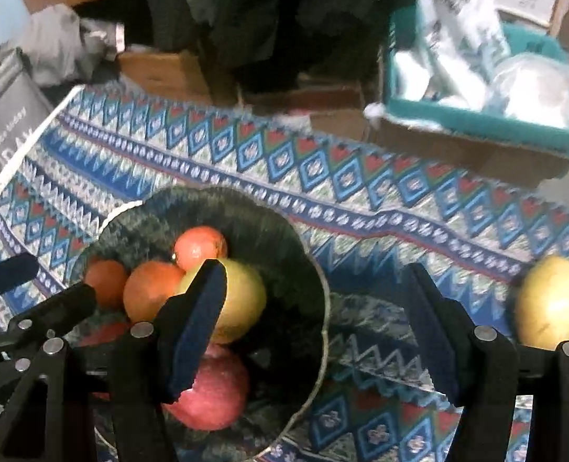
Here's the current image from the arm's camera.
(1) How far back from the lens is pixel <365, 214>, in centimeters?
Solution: It's roughly 28.7 cm from the lens.
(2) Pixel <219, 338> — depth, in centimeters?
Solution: Estimated at 22.2 cm.
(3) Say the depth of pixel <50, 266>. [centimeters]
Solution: It's about 32.2 cm away.
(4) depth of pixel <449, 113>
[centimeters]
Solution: Depth: 35.8 cm.
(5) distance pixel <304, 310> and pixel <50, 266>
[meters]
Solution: My estimate is 0.316 m.
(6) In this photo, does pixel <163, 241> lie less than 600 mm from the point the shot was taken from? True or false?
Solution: true
